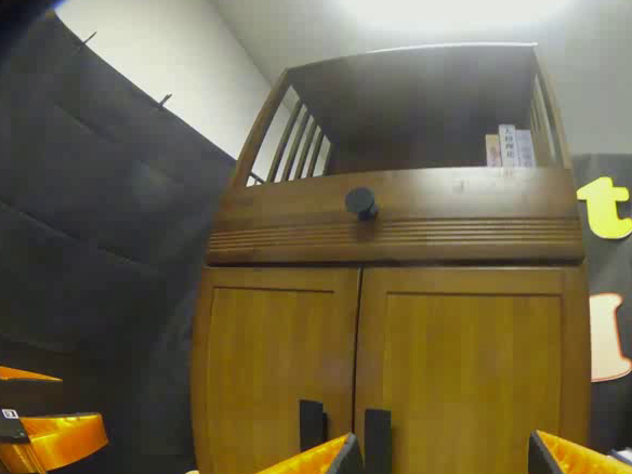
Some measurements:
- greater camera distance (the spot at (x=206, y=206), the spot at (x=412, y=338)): the spot at (x=206, y=206)
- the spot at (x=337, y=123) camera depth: 37.4 inches
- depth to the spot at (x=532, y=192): 14.8 inches
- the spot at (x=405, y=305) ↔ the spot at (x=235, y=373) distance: 10.5 inches
